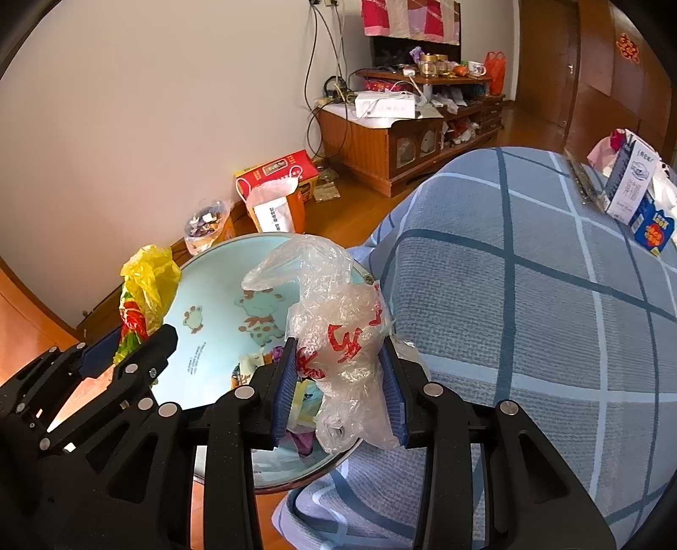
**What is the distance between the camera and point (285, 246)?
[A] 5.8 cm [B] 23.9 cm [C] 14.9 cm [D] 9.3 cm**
[C] 14.9 cm

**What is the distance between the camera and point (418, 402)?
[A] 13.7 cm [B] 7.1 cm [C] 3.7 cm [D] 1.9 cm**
[B] 7.1 cm

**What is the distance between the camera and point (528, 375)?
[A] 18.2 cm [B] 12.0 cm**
[B] 12.0 cm

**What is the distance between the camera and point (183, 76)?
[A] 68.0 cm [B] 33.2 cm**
[A] 68.0 cm

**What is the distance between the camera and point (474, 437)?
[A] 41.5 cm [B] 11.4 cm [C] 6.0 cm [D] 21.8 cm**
[C] 6.0 cm

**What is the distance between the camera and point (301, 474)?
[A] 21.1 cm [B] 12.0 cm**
[B] 12.0 cm

